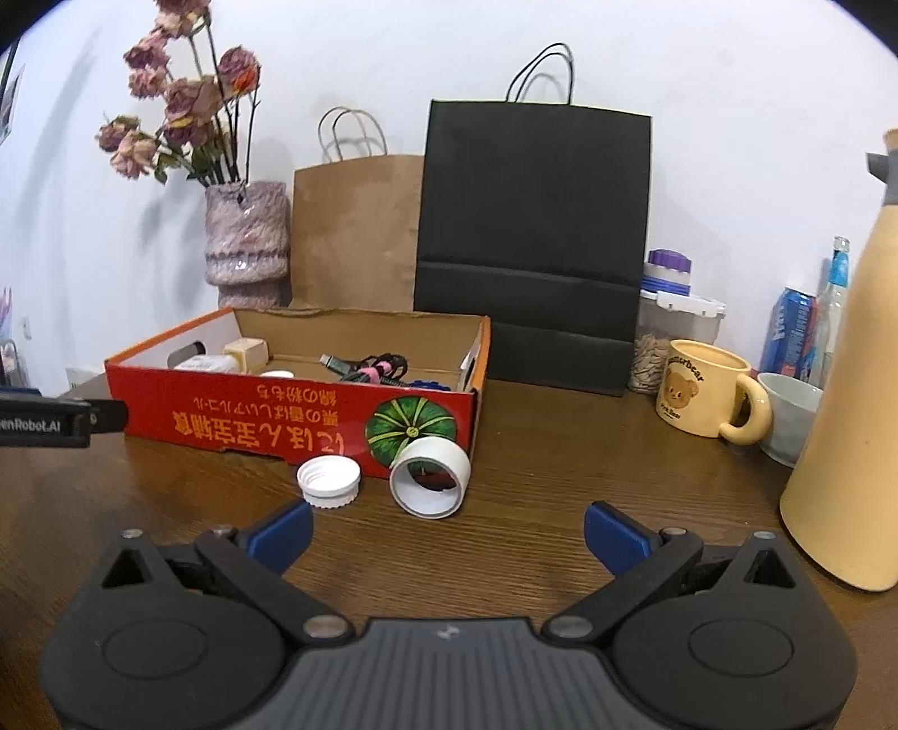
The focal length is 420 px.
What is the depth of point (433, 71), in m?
0.45
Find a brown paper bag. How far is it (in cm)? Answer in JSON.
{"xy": [357, 209], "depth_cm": 49.5}
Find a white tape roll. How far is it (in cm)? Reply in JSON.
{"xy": [419, 500], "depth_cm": 25.4}
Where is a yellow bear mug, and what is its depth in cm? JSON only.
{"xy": [706, 383], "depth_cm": 35.0}
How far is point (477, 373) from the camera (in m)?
0.28
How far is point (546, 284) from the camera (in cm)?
43.3
